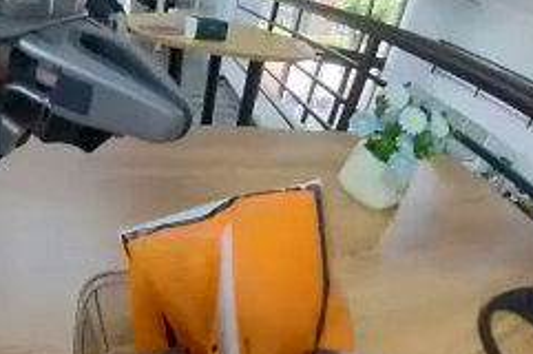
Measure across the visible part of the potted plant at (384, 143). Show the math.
Real span ≈ 10.4 cm
Edges: (355, 116), (412, 169)
Span in pixels = sqrt((412 - 355)^2 + (169 - 116)^2) = 78 px
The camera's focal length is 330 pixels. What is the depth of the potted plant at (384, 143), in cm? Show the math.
Distance = focal length * real span / span in pixels = 330 * 10.4 / 78 = 44.0 cm
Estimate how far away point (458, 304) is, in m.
0.373
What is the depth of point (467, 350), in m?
0.317
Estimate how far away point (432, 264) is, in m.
0.428
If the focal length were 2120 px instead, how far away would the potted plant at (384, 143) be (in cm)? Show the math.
Distance = focal length * real span / span in pixels = 2120 * 10.4 / 78 = 282.7 cm
